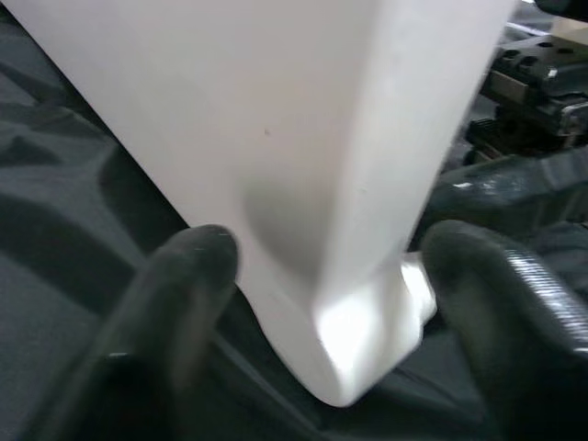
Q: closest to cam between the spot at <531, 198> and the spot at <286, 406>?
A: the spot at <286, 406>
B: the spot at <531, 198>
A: B
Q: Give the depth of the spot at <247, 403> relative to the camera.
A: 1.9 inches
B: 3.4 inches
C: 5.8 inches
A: C
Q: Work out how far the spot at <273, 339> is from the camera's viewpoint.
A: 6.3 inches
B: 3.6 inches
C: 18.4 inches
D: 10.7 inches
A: A
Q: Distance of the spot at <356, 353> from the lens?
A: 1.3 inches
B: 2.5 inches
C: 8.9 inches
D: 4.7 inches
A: D
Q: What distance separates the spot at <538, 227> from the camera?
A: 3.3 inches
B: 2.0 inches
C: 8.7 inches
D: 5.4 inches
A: D
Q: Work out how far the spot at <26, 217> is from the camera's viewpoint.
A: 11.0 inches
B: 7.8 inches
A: B
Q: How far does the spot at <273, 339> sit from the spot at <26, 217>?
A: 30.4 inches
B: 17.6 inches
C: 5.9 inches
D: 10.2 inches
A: C
